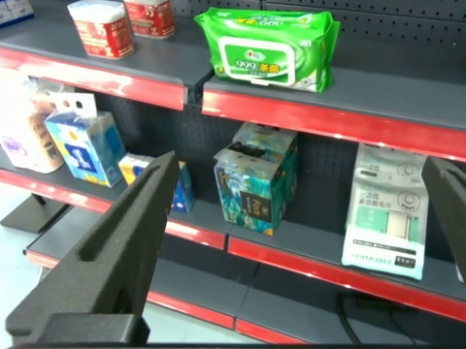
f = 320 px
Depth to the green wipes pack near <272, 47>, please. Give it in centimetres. 43.9
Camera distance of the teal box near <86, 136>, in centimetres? 75.1
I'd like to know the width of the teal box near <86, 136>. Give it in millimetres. 160
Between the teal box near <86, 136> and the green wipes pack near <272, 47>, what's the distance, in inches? 21.9
